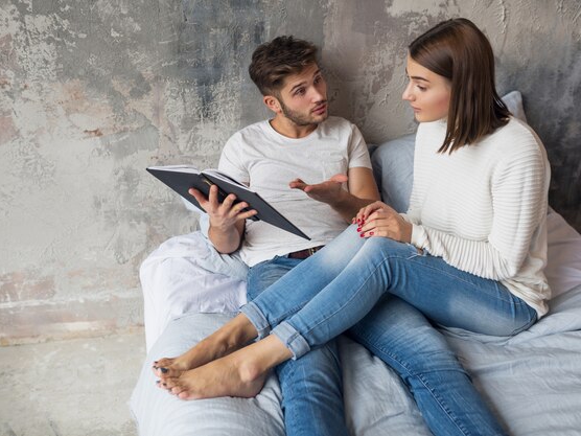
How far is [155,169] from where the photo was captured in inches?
58.9

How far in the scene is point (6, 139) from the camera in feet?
6.68

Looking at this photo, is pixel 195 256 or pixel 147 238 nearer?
pixel 195 256

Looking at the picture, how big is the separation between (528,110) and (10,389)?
221cm

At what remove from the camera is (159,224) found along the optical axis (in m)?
2.25

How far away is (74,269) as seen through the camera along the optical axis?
2.26 metres

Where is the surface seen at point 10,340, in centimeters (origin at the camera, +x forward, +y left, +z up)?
(230, 114, -50)

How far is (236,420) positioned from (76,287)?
1278 millimetres

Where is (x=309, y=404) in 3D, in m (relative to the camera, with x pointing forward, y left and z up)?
(1.26, -0.04, -0.41)

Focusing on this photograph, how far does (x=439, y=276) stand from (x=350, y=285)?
25 centimetres

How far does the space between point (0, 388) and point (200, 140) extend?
1.15 meters

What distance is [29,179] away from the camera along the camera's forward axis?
6.89 ft

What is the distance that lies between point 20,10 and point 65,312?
1153 millimetres

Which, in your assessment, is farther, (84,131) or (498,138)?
(84,131)

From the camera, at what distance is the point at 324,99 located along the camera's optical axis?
1.86 m

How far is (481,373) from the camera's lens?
1459 mm

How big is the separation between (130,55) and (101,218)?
630mm

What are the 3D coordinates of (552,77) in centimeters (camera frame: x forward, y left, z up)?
(218, -100, 54)

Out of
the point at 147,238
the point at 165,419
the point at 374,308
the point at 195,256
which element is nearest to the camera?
the point at 165,419

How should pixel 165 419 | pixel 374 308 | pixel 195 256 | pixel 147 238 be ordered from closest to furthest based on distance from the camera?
pixel 165 419 → pixel 374 308 → pixel 195 256 → pixel 147 238

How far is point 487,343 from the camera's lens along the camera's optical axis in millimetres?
1565

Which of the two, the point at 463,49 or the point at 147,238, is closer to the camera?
the point at 463,49

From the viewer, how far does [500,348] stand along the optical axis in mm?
1538
